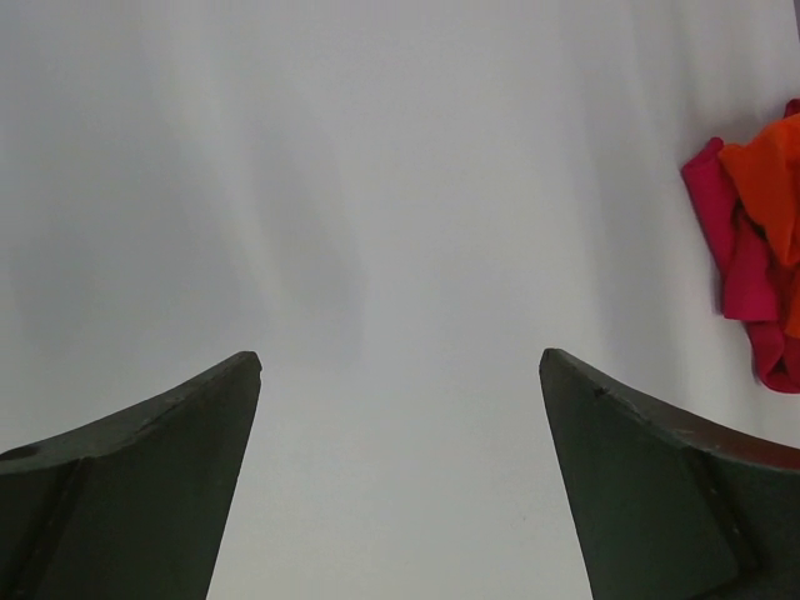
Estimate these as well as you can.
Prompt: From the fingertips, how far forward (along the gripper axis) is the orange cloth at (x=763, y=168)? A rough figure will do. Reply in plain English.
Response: 24 cm from the fingertips.

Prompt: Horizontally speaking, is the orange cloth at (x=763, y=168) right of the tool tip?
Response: Yep.

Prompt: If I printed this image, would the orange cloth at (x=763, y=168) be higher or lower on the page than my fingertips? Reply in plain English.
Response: The orange cloth at (x=763, y=168) is higher in the image.

